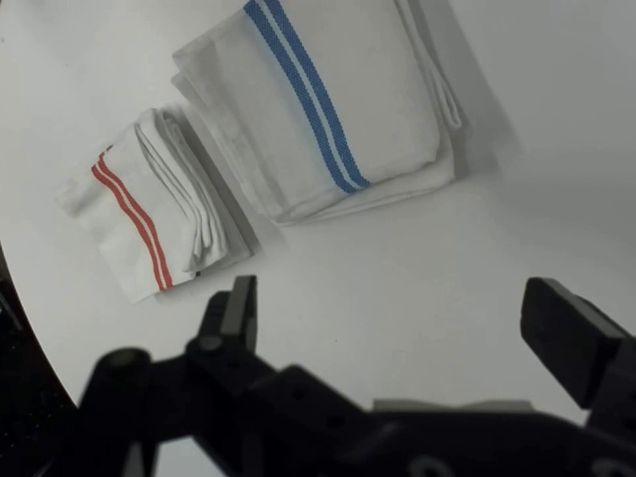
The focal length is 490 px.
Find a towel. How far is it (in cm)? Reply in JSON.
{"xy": [309, 80], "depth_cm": 33.4}
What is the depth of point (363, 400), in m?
0.479
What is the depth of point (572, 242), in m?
0.332
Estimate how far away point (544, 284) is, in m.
0.152
